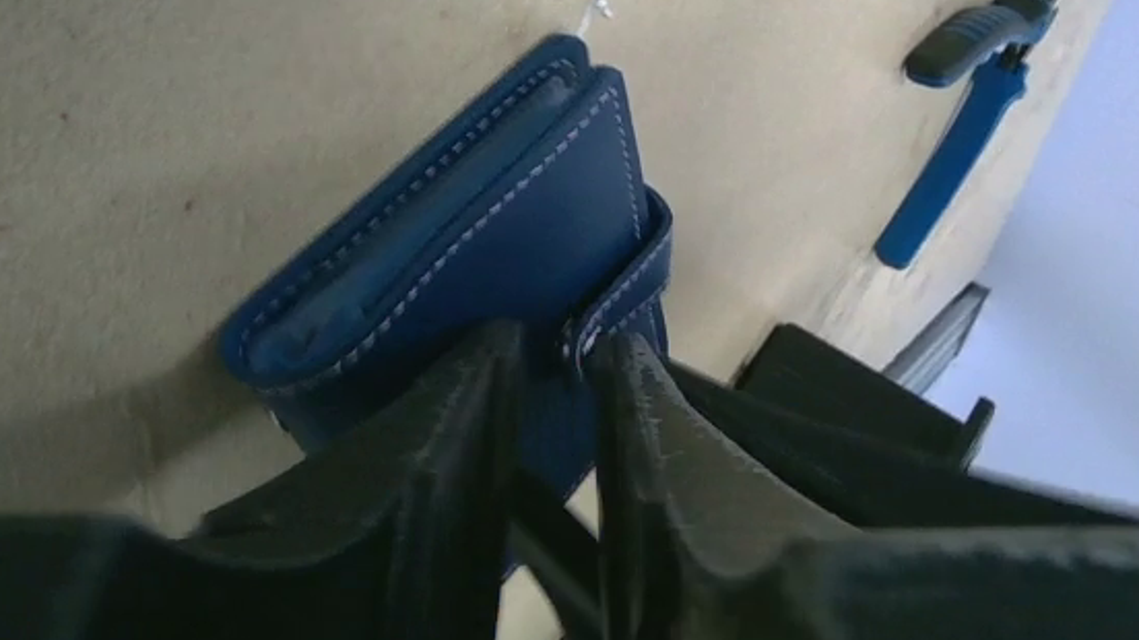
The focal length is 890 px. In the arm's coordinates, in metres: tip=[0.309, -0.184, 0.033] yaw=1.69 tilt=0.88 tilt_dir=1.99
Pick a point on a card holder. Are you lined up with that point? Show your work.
Card holder: pixel (477, 224)
Where the gripper would land, going straight down: (520, 320)
Error right in the picture ~ -0.006 m
Error up in the picture ~ 0.024 m
Picture right, in the arm's axes = (cos(yaw), sin(yaw)) = (cos(1.69), sin(1.69)) = (-0.119, 0.993)
Picture up, in the arm's axes = (-sin(yaw), cos(yaw)) = (-0.993, -0.119)
Move = error right * picture right + error up * picture up = -0.006 * (-0.119, 0.993) + 0.024 * (-0.993, -0.119) = (-0.023, -0.009) m
Goal = tip + move = (0.309, -0.184) + (-0.023, -0.009) = (0.286, -0.193) m
Length of the move = sqrt((-0.023)**2 + (-0.009)**2) = 0.025 m
Lined up (within 0.02 m)? 0.025 >= 0.02, so no
